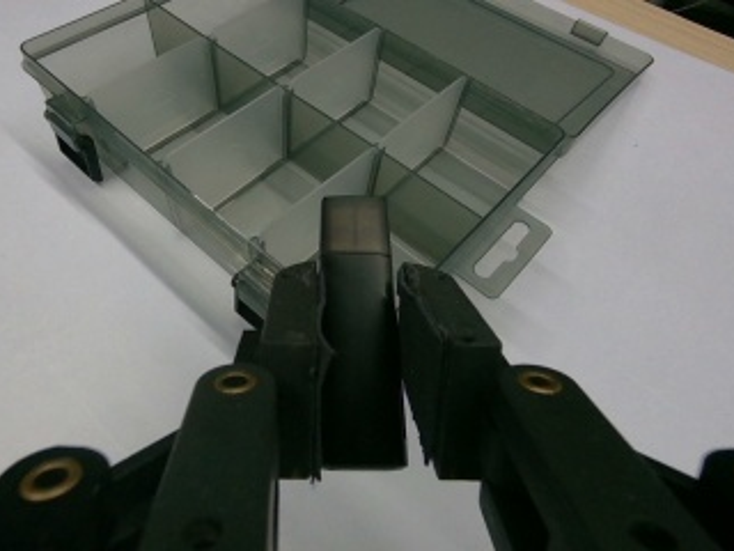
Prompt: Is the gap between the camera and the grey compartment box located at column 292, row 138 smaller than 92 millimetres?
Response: no

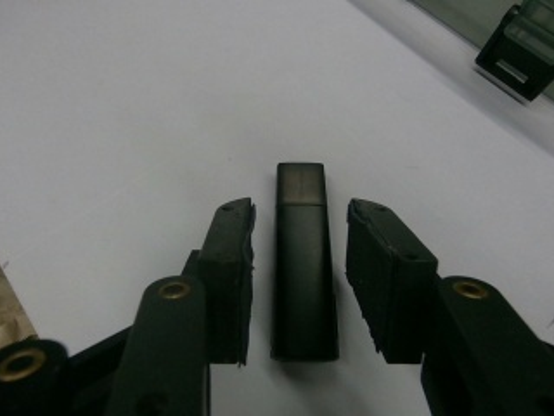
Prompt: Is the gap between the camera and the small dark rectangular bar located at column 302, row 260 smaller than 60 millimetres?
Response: no

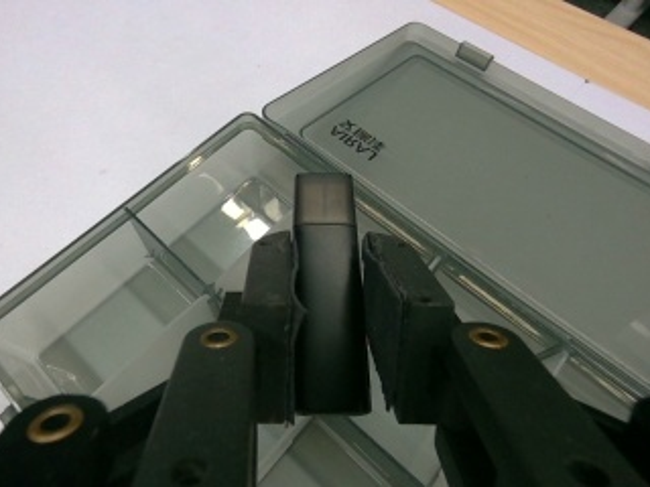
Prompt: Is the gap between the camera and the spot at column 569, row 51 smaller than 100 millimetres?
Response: no

